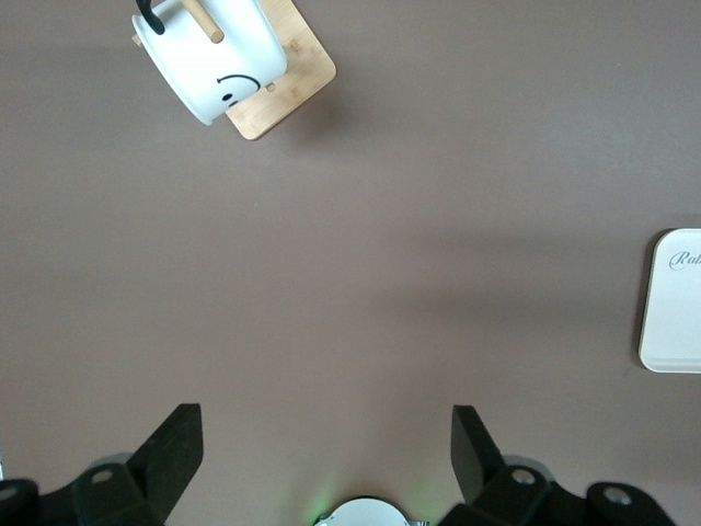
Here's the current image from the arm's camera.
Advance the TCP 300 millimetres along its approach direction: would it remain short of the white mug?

no

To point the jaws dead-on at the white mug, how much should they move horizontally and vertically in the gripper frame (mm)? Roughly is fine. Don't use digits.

ninety-six millimetres left and one hundred ninety-five millimetres up

